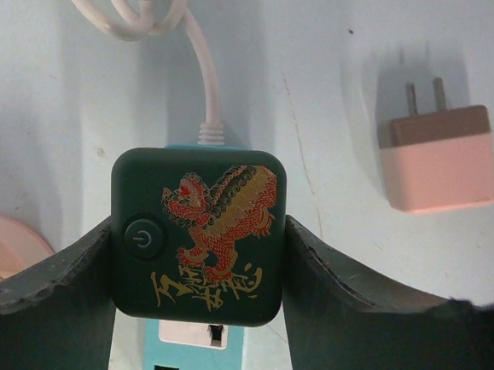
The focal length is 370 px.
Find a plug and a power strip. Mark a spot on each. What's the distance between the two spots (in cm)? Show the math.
Plug: at (438, 156), depth: about 15.3 cm
Power strip: at (191, 351), depth: about 16.9 cm
Difference across the image: about 13.7 cm
Depth difference = 16.9 - 15.3 = 1.6 cm
Total distance = sqrt(difference across the image^2 + depth difference^2) = sqrt(13.7^2 + 1.6^2) = 13.8 cm
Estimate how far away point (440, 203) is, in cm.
15.5
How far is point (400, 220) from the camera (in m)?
0.18
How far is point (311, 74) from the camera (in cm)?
18.2
